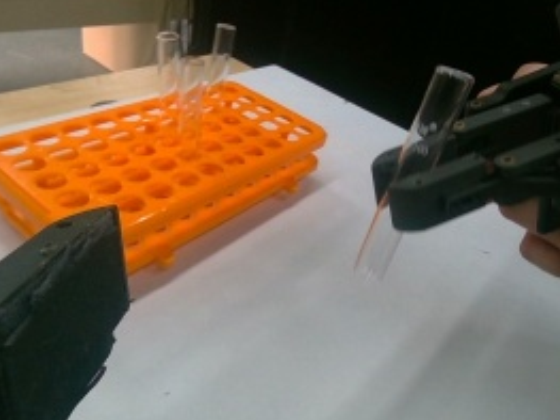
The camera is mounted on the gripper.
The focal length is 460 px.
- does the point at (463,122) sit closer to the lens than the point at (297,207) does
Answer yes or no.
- Yes.
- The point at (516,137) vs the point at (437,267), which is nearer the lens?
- The point at (516,137).
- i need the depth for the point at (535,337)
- 31.8 cm.
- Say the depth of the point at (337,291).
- 32.2 cm.
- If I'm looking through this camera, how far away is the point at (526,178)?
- 17.4 cm.
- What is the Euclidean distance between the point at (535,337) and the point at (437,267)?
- 8.4 cm.
